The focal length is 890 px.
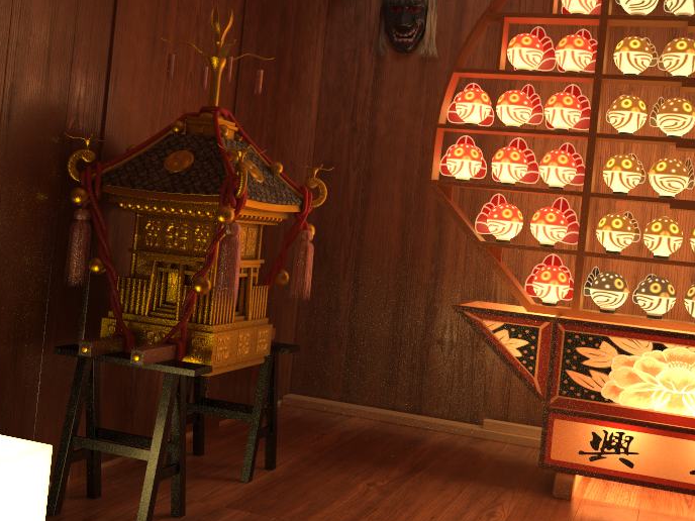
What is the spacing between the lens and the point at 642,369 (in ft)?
10.1

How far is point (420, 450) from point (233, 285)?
145 cm

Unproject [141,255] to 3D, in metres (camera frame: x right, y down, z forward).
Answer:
(-0.61, -0.01, 2.71)

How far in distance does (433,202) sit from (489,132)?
0.73 meters

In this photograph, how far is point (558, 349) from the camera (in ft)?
10.4

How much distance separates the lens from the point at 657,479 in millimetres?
3048

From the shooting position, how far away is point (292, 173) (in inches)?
163

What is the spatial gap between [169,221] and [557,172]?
1447 millimetres

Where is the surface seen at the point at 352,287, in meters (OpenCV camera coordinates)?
(0.02, 0.13, 4.26)

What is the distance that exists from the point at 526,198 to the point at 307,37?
125 cm

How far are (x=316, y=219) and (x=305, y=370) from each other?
0.73 metres

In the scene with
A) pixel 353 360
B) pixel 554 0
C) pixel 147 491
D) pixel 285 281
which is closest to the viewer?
pixel 147 491

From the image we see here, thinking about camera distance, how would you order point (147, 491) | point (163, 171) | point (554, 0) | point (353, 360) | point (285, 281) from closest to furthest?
point (147, 491)
point (163, 171)
point (285, 281)
point (554, 0)
point (353, 360)

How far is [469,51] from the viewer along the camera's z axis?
3478 millimetres

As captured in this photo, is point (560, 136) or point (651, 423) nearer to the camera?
point (651, 423)

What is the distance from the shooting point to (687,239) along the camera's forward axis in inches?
146

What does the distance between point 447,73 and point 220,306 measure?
2.05 meters

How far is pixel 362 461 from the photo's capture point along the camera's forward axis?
3.37 metres

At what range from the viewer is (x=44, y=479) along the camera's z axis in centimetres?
207

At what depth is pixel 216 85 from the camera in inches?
110

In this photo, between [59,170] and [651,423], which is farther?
[651,423]

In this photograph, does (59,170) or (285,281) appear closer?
(59,170)

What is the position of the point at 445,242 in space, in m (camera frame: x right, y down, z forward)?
(0.45, -0.08, 4.09)
